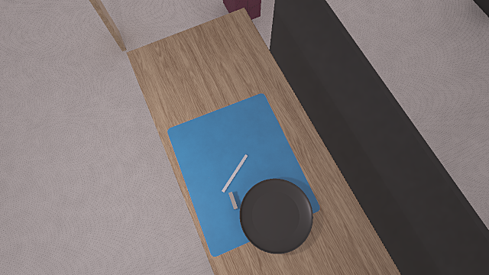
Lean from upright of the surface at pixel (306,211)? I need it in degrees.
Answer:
64 degrees
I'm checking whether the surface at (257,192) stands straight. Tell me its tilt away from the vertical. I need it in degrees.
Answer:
67 degrees
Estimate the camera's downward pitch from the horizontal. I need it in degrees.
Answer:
70 degrees
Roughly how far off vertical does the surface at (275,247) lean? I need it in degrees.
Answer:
66 degrees
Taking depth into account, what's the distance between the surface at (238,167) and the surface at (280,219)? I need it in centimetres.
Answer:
23.3 cm
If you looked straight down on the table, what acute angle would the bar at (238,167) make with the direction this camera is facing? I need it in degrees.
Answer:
34 degrees
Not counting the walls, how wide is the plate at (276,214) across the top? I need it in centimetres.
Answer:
24.3 cm
